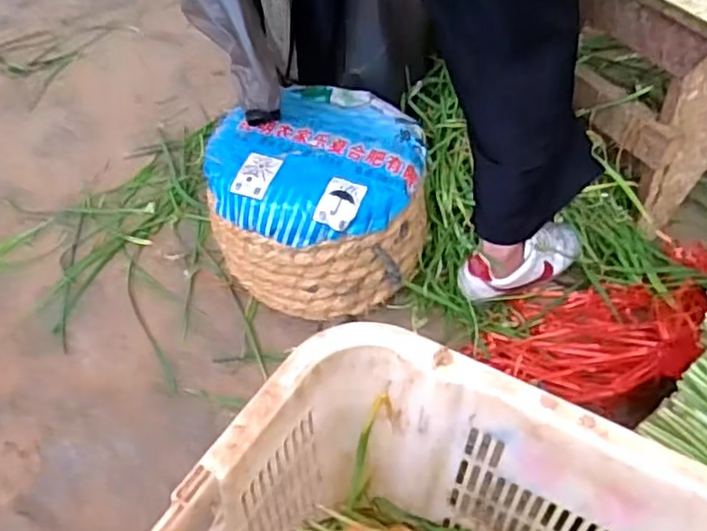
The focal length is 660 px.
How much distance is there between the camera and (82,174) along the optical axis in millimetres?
1198

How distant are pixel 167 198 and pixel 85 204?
0.486ft

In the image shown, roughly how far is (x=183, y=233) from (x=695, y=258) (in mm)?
804

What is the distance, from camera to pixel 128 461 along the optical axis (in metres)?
0.819

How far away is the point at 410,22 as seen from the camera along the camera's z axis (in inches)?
37.21

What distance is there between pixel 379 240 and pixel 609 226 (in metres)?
0.363

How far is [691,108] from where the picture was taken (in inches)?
36.39

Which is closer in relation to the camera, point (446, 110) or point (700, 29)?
point (700, 29)

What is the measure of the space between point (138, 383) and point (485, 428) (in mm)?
559

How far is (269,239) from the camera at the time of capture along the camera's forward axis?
827 millimetres

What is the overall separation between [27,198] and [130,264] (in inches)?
10.57

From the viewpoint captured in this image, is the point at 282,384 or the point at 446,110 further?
the point at 446,110

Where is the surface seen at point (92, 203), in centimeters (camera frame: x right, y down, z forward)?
(-46.7, -11.1, 115.7)

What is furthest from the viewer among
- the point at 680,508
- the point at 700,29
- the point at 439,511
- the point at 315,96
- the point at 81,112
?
the point at 81,112

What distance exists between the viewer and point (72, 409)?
887 millimetres

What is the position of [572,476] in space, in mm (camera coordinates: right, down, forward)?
(166, 161, 515)

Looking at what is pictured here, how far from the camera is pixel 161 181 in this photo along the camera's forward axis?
118.5 cm

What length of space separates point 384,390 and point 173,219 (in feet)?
2.229

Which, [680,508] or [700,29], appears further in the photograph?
[700,29]

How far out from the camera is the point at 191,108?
134.2cm

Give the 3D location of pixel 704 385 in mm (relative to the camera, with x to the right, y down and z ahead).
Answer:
(354, 121, 691)

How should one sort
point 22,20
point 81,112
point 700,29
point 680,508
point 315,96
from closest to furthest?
point 680,508 < point 700,29 < point 315,96 < point 81,112 < point 22,20

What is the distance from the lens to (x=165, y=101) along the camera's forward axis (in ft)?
4.485
